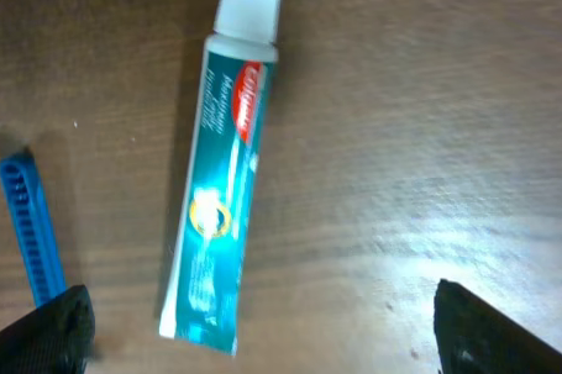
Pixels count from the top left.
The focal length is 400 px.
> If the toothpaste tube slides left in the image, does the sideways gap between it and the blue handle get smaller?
yes
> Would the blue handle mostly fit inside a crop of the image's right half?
no
